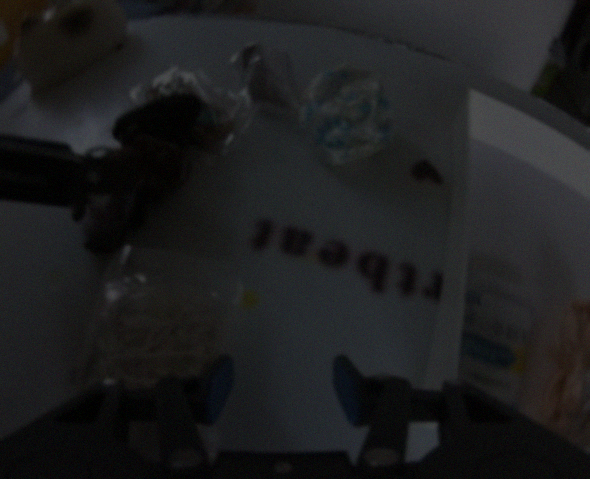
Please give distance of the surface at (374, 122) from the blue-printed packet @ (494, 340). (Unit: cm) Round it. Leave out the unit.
18

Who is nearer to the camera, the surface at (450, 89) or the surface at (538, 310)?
surface at (538, 310)

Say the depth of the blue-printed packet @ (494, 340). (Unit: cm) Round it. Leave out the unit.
18

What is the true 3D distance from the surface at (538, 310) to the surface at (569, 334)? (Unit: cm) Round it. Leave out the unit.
4

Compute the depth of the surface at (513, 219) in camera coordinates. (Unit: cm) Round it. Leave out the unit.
24

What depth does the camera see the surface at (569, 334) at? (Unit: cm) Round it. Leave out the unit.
16

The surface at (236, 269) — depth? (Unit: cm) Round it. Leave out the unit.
21

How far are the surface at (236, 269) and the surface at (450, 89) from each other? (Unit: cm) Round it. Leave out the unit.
32

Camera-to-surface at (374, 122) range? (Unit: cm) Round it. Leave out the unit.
24

